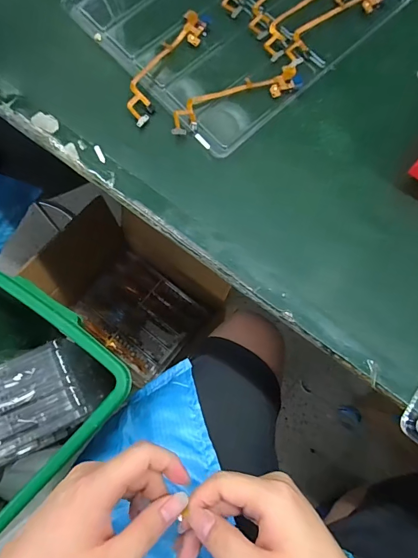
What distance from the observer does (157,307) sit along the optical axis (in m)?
0.912

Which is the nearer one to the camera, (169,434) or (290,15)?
(290,15)

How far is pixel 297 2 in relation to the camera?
388 millimetres

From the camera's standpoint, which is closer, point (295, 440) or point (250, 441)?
point (250, 441)

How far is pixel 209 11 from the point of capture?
383mm

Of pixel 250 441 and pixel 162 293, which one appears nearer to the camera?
pixel 250 441

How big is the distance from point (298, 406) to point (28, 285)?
2.548ft

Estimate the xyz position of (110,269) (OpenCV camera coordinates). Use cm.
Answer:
(-25.0, -2.3, 96.0)

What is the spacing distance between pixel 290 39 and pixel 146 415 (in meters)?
0.445

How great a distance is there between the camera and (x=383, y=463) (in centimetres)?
88.9

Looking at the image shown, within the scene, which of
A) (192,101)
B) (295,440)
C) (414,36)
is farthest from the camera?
(295,440)

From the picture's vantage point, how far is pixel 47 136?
1.124 feet

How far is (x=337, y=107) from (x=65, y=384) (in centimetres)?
43.4

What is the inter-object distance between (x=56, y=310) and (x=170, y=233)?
0.207 metres

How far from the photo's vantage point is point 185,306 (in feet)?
2.966

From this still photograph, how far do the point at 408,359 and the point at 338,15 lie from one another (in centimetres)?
34.1

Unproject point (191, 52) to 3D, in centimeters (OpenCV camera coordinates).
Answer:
(-1.7, -21.5, 37.3)

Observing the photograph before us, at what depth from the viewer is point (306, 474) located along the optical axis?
3.139 feet

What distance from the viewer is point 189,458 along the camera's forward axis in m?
0.415

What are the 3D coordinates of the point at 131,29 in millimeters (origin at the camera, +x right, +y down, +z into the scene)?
(-75, -240, 380)

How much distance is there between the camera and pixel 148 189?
13.06 inches

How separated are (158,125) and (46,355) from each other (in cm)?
31.2

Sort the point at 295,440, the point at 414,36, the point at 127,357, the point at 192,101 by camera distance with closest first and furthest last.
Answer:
the point at 192,101
the point at 414,36
the point at 127,357
the point at 295,440
